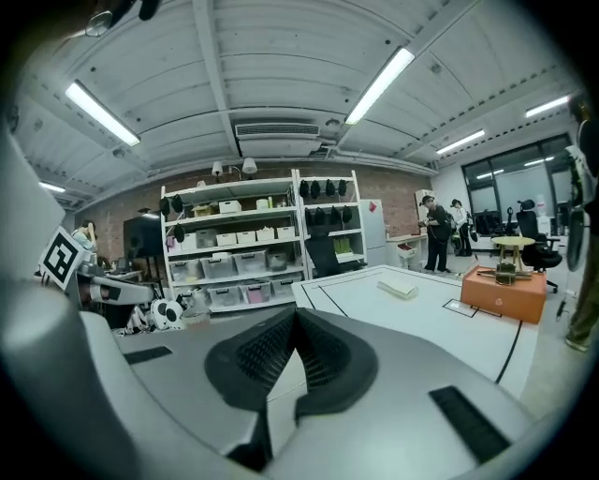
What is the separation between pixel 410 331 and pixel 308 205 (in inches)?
73.60

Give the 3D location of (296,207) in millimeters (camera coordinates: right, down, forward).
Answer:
(-24, -431, 1932)

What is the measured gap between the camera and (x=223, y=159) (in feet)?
7.325

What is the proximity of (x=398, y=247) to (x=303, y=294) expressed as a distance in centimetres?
266.6

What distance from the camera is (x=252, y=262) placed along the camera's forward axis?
1822 millimetres

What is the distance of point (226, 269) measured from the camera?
175.0 cm

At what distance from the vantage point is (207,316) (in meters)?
1.371

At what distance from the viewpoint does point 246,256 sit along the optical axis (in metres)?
1.785

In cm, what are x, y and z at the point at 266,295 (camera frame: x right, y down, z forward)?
(-43.7, 78.8, 184.6)

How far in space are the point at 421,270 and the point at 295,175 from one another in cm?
314.4

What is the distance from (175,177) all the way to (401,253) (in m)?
4.749

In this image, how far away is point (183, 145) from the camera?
1869 millimetres

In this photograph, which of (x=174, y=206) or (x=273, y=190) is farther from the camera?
(x=273, y=190)

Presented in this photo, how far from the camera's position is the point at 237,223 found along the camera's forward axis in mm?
2410

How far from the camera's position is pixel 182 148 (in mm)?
1917

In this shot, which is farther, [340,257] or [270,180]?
[340,257]

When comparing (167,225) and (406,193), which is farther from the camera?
(406,193)

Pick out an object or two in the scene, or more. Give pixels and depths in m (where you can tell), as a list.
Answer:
- case (398,289): 0.413 m
- box (504,291)
